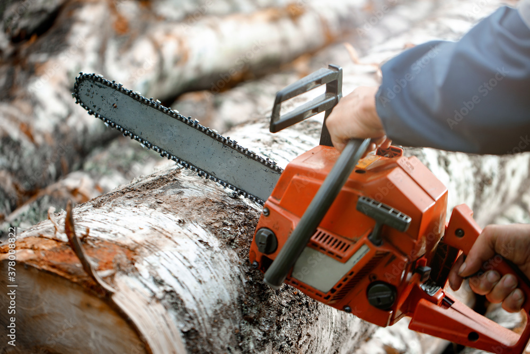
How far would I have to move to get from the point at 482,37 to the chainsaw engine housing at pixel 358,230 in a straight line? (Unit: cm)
25.7
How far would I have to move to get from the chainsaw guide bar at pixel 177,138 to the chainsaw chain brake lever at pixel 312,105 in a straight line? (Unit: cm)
23.4
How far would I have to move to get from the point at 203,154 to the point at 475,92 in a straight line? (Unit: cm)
39.3
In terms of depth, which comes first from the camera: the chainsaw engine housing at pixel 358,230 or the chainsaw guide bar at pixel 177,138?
chainsaw engine housing
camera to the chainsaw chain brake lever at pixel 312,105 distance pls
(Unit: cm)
63.9
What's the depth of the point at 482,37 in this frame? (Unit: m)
0.539
